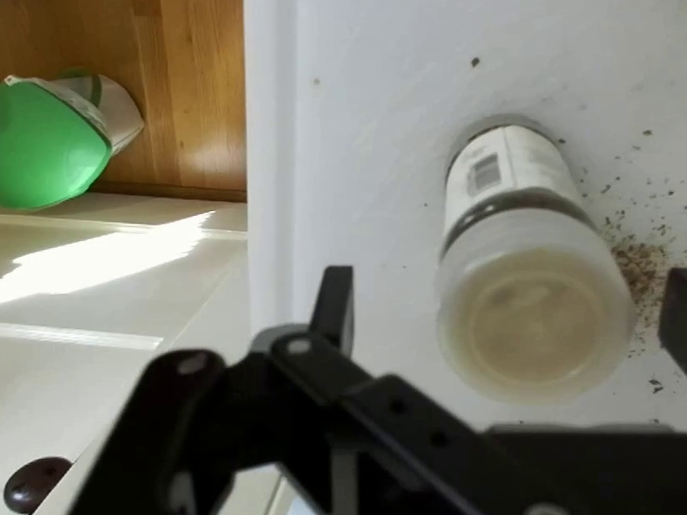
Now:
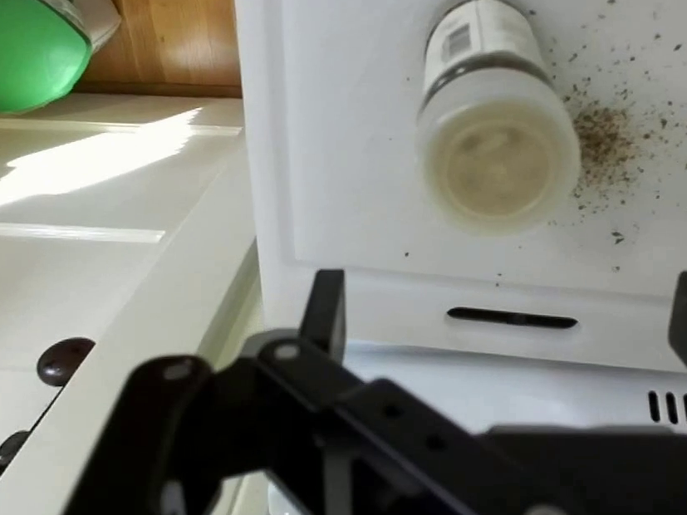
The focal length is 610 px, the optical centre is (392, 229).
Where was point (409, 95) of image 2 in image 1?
[427, 222]
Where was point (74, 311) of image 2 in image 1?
[54, 424]
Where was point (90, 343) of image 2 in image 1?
[66, 463]
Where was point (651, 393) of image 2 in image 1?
out of view
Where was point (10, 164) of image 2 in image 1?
[16, 260]
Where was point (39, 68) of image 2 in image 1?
[58, 168]
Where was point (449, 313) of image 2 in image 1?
hidden
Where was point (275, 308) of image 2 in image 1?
hidden
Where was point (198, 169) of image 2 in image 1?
[204, 273]
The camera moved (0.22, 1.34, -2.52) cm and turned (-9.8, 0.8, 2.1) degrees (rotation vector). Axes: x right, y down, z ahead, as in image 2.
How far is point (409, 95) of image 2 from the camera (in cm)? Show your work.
Match in image 1: (427, 222)
Lens distortion: small
With the camera's turn undone = (427, 222) rotated by (9.8, -0.8, -2.1) degrees = (417, 115)
Shift in y = 115 − 95 = 20 px
Pixels from centre = 115 − 229 = -114 px
Depth = (focal length × move down − pixels from centre × move ahead) / shift = (610 × 1.34 − (-114) × (-2.52)) / 20 = (817.4 − 287.28) / 20 = 530.12 / 20 = 26.5 cm
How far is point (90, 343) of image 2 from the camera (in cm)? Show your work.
Match in image 1: (66, 463)
Lens distortion: small
With the camera's turn undone = (66, 463) rotated by (9.8, -0.8, -2.1) degrees = (78, 362)
Shift in y = 362 − 343 = 19 px
Pixels from centre = 362 − 229 = 133 px
Depth = (focal length × move down − pixels from centre × move ahead) / shift = (610 × 1.34 − 133 × (-2.52)) / 19 = (817.4 − (-335.16)) / 19 = 1152.56 / 19 = 60.7 cm
